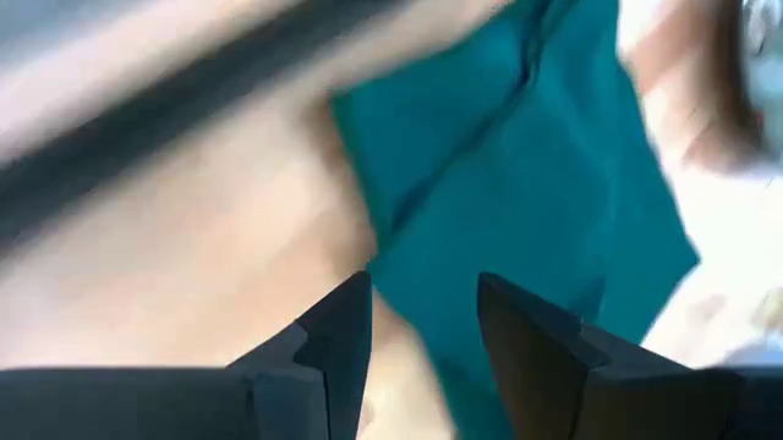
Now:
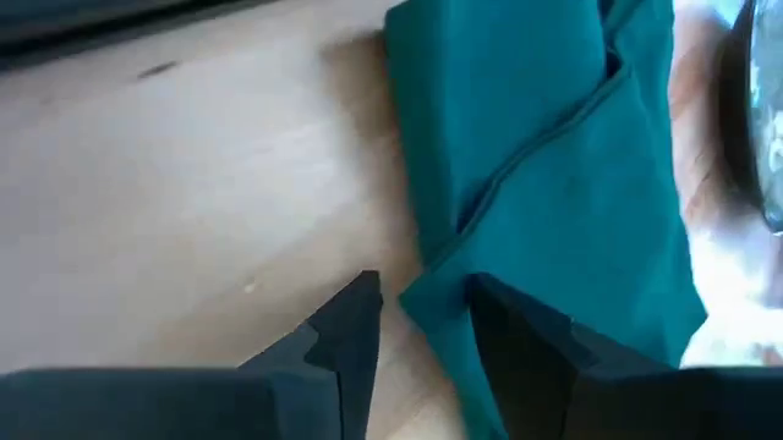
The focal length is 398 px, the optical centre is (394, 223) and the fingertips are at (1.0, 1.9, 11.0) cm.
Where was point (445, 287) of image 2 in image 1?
[398, 261]
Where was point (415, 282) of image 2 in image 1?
[373, 259]
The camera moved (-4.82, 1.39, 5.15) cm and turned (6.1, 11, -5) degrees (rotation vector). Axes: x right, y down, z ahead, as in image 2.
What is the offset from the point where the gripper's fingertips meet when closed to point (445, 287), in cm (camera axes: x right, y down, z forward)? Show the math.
Same point in image 1: (398, 261)
Lens distortion: small
Without the rotation = (398, 261) rotated by (-6.1, -11, 5) degrees = (315, 302)
Parallax in x = 315 - 445 = -130 px
Pixels from centre = 315 - 394 = -79 px
Depth = (focal length × move right - pixels from centre × move ahead) / parallax = (398 × (-4.82) - (-79) × 5.15) / (-130) = (-1918.36 - (-406.85)) / (-130) = -1511.51 / (-130) = 11.6 cm
Right of the camera = (x - centre x) × depth / focal length = (445 - 394) × 11.6 / 398 = 1.5 cm
Down from the camera = (y - centre y) × depth / focal length = (287 - 223) × 11.6 / 398 = 1.9 cm
Offset = (right, down, depth) - fingertips = (1.5, 1.9, 11.6) - (1.0, 1.9, 11.0) = (0.5, 0.0, 0.6) cm
Would closing now pinch that exact spot? maybe
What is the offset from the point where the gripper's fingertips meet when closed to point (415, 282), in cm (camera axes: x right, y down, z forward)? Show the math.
Same point in image 1: (373, 259)
Lens distortion: small
Without the rotation = (373, 259) rotated by (-6.1, -11, 5) degrees = (289, 299)
Parallax in x = 289 - 415 = -126 px
Pixels from centre = 289 - 394 = -105 px
Depth = (focal length × move right - pixels from centre × move ahead) / parallax = (398 × (-4.82) - (-105) × 5.15) / (-126) = (-1918.36 - (-540.75)) / (-126) = -1377.61 / (-126) = 10.9 cm
Right of the camera = (x - centre x) × depth / focal length = (415 - 394) × 10.9 / 398 = 0.6 cm
Down from the camera = (y - centre y) × depth / focal length = (282 - 223) × 10.9 / 398 = 1.6 cm
Offset = (right, down, depth) - fingertips = (0.6, 1.6, 10.9) - (1.0, 1.9, 11.0) = (-0.4, -0.3, -0.1) cm
Would closing now pinch that exact spot? yes
